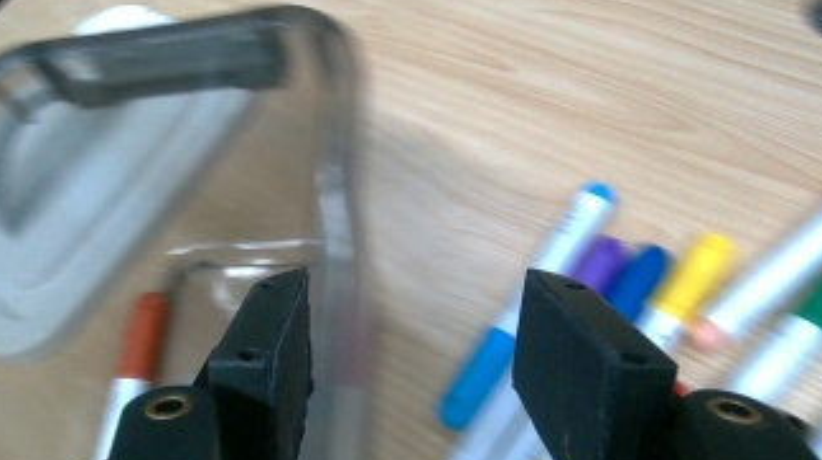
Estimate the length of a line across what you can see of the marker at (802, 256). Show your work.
Actual size ~ 1.7 cm
Edge pixels: (790, 241), (817, 274)
Size in the image = sqrt((817 - 790)**2 + (274 - 241)**2) = 43 px
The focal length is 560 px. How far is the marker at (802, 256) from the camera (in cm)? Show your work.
Distance from the camera = focal length * actual size / size in the image = 560 * 1.7 / 43 = 22.1 cm
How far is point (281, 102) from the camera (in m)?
0.343
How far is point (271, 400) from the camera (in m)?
0.075
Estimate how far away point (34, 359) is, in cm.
30.5
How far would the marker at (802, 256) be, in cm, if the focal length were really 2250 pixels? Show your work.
Distance from the camera = focal length * actual size / size in the image = 2250 * 1.7 / 43 = 89.0 cm
